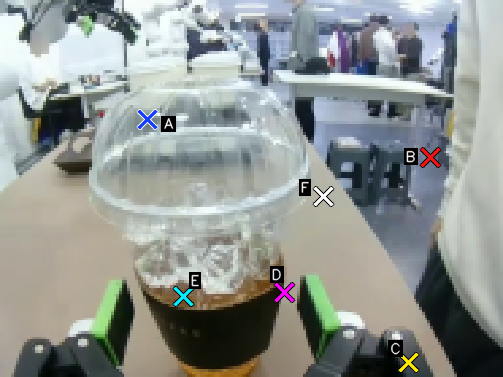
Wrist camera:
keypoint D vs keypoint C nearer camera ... Keypoint C.
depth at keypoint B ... 294.0cm.
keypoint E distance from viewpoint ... 11.6cm.
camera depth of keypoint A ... 9.4cm.
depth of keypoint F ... 39.7cm.
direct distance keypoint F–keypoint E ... 30.9cm.
